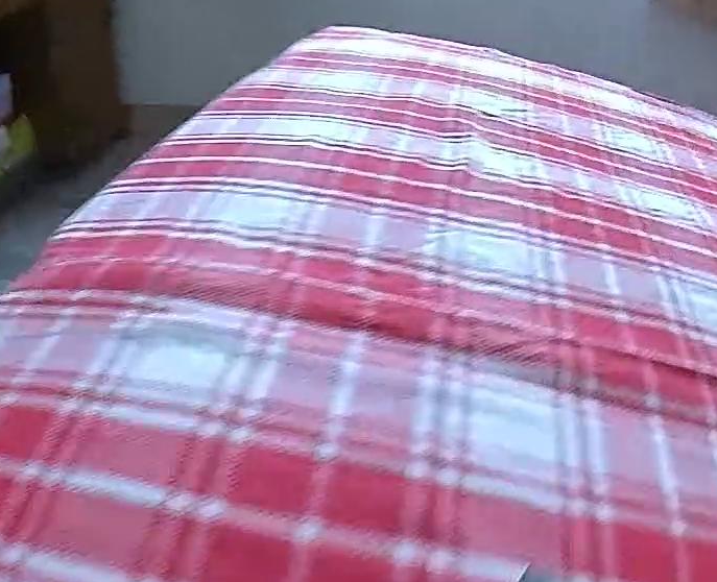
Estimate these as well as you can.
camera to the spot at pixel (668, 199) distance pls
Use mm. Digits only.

574

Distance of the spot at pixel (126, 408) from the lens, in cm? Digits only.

29.1

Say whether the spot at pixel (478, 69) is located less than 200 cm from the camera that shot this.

yep

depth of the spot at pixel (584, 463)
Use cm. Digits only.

29.1

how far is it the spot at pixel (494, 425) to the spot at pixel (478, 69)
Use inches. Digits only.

26.1

